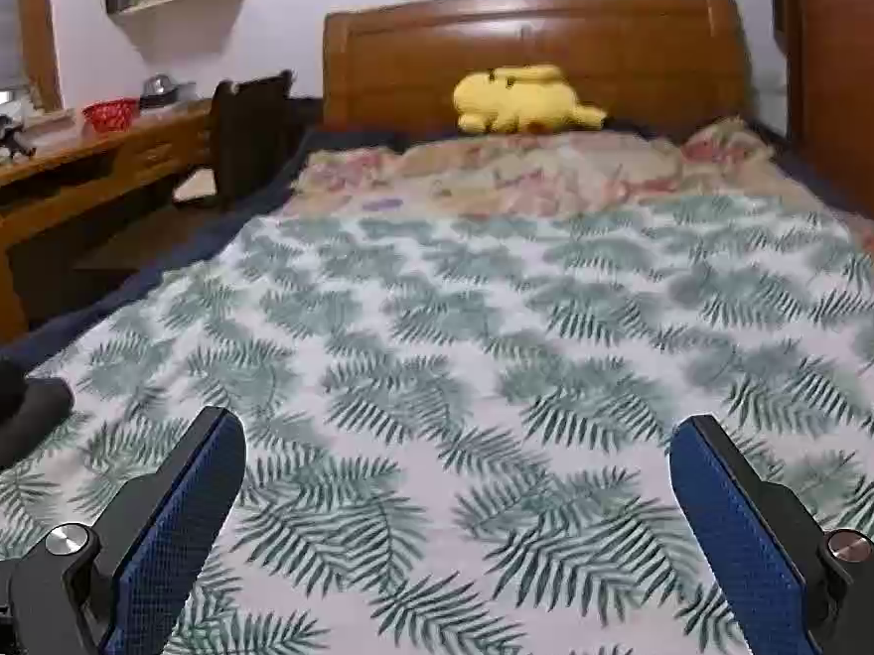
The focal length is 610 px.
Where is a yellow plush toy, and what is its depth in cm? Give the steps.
Position in the image: (504, 100)
Endpoints: (453, 102), (576, 96)
Size in the image = √((576 - 453)² + (102 - 96)²) = 123 px
Physical size ≈ 37.6 cm
Distance = focal length · physical size / size in the image = 610 · 37.6 / 123 = 186.5 cm
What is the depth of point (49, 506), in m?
0.442
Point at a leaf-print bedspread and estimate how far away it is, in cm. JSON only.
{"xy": [454, 647], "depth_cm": 33.1}
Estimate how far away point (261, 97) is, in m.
1.650
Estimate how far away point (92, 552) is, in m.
0.070
